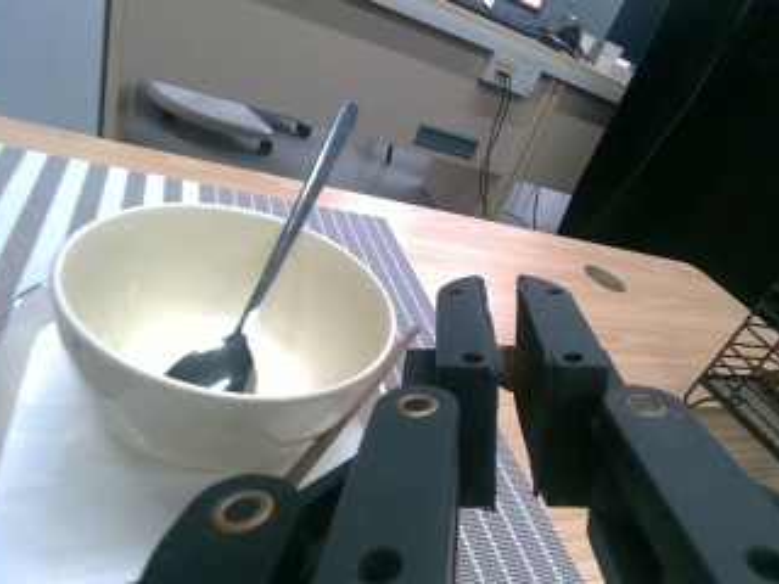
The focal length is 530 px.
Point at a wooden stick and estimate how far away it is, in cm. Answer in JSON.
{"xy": [303, 465], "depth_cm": 22.1}
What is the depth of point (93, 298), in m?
0.192
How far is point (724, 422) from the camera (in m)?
0.404
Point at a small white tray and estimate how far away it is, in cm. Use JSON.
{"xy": [59, 504], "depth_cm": 17.3}
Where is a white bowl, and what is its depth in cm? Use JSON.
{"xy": [157, 268], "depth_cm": 22.2}
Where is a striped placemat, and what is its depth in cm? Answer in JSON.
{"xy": [13, 198], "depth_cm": 29.5}
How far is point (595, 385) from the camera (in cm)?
7.7
